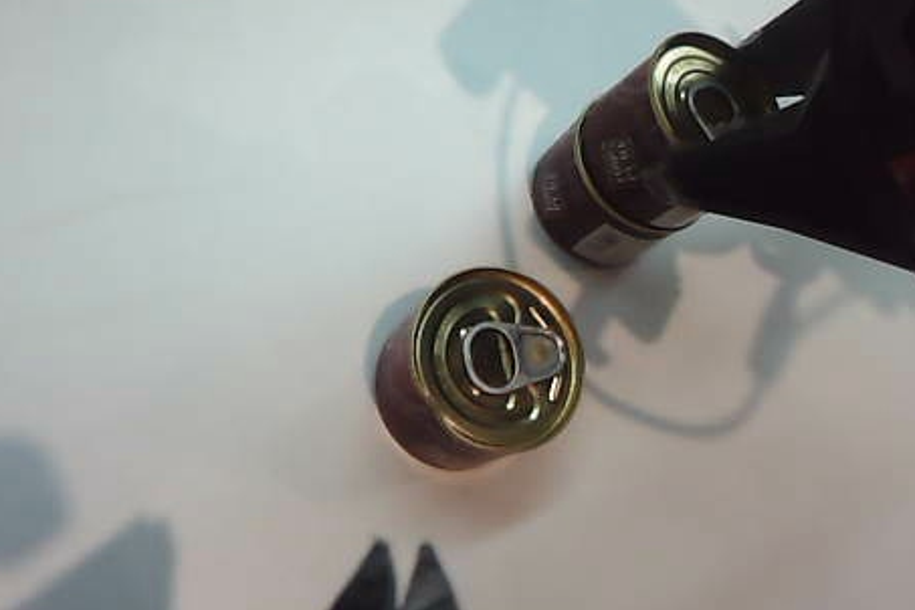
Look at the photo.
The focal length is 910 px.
The can at (479, 372) lies at roughly 10 inches from the camera.
